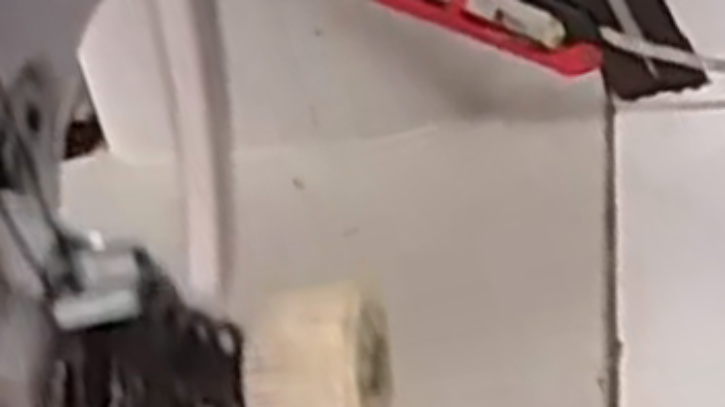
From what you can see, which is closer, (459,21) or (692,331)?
(692,331)

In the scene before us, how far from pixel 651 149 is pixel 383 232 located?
0.074 m

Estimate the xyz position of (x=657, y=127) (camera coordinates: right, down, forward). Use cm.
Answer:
(7.8, -2.0, 41.2)

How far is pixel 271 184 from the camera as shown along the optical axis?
1.380 feet

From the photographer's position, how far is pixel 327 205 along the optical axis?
0.412 m

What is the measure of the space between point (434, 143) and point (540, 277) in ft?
0.214

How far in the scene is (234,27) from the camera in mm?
406

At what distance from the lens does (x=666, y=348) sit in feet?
1.126

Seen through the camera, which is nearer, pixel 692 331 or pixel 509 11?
pixel 692 331

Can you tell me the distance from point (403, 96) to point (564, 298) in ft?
0.269

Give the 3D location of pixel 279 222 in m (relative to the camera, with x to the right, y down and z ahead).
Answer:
(-0.021, 0.005, 0.411)

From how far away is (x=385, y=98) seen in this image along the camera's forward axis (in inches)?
16.47

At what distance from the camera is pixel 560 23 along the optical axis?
0.386m

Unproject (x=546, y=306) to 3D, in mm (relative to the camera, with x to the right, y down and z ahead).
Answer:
(43, 24, 364)

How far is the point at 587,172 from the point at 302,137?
3.06 inches

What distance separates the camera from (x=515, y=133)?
1.389ft

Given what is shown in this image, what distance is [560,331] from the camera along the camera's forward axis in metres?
0.356

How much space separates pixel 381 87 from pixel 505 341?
9.2cm

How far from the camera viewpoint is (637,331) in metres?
0.346

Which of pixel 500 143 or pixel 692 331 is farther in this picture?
pixel 500 143

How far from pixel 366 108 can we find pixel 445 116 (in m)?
0.022
